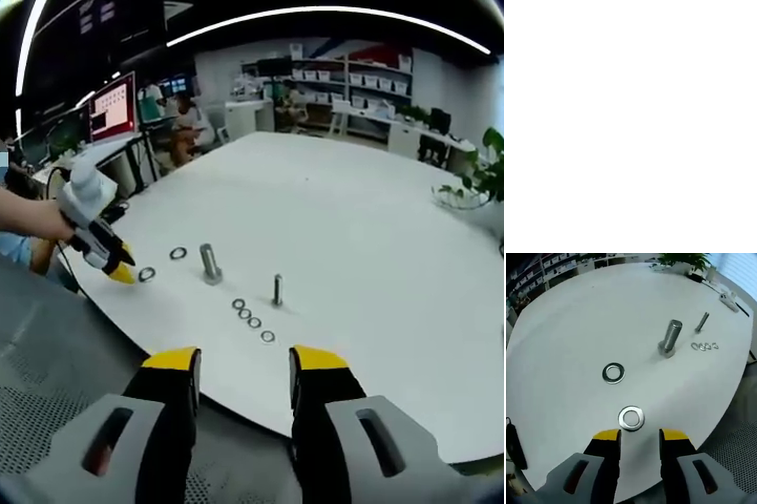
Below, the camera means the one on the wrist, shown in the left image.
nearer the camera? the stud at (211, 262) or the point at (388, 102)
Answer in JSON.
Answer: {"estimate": "stud at (211, 262)"}
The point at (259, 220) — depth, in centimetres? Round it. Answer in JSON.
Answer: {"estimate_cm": 48}
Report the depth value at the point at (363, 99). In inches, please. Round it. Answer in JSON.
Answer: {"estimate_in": 139}
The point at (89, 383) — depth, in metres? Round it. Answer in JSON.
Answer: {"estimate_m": 0.21}
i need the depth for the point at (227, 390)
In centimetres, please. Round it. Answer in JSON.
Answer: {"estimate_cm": 22}
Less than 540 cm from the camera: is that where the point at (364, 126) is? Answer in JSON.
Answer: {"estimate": true}
